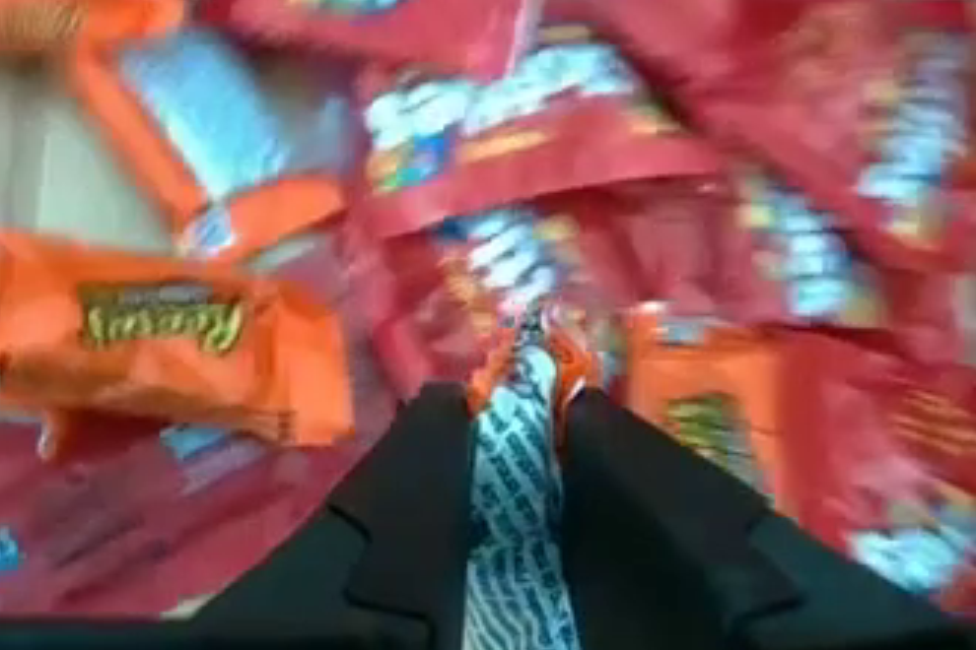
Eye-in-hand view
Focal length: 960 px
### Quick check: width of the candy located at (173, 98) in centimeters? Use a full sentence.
The span of the candy located at (173, 98) from edge to edge is 3.2 centimetres.

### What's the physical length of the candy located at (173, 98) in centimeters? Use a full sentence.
The real-world length of the candy located at (173, 98) comes to approximately 4.9 centimetres.

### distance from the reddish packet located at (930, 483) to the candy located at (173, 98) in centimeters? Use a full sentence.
Taking depth into account, the reddish packet located at (930, 483) and the candy located at (173, 98) are 17.4 centimetres apart.

